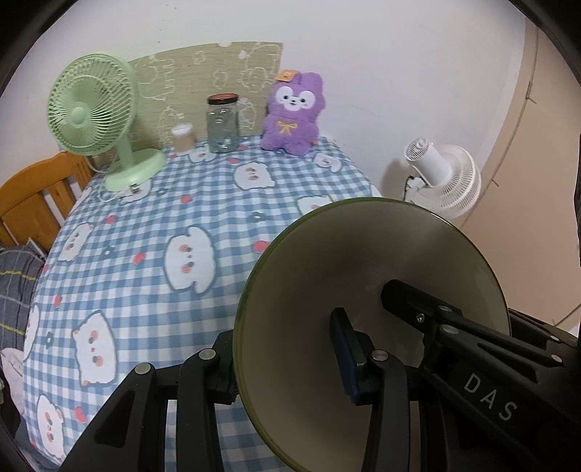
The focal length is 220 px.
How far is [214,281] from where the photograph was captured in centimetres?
26.7

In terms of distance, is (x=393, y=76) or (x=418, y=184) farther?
(x=418, y=184)

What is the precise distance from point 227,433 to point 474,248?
249 mm

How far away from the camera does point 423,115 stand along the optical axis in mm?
578

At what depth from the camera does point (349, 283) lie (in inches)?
4.82

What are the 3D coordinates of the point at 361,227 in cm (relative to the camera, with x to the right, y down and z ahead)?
(3.5, -1.3, 10.9)

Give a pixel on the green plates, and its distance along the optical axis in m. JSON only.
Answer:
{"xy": [371, 312], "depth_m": 0.125}

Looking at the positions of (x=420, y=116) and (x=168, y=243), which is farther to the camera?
(x=420, y=116)

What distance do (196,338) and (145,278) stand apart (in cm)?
11.7

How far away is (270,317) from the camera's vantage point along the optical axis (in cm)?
8.8

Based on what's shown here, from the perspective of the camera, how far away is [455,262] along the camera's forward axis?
0.097m

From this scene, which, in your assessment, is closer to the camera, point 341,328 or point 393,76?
point 341,328

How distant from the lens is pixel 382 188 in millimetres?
828

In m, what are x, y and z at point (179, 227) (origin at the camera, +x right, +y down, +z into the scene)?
(-0.179, -0.042, 0.319)

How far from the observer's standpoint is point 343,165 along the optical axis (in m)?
0.470

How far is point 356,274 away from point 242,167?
0.398 metres

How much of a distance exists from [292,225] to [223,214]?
0.279 m

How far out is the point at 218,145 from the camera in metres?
0.461
